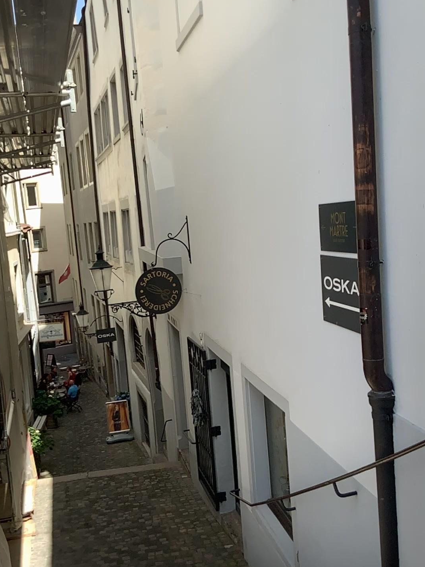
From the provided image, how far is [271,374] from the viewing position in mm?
4898

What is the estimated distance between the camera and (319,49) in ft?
11.9

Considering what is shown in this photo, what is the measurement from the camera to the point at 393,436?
10.2ft

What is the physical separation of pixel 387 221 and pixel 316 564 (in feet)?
8.78

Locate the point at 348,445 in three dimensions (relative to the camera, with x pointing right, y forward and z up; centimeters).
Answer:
(80, 372, -95)

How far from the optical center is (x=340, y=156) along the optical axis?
11.3 feet

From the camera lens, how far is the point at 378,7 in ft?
9.40

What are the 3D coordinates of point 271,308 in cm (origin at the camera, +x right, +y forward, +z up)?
(44, 474, -19)

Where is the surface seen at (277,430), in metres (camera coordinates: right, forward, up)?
(0.51, 4.93, -1.14)

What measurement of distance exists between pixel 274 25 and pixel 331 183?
1.31 m

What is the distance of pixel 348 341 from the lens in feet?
11.7

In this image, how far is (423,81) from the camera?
2.59 metres

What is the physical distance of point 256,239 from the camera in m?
4.95

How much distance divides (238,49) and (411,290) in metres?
2.84

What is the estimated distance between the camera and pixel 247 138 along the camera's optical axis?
4874 millimetres
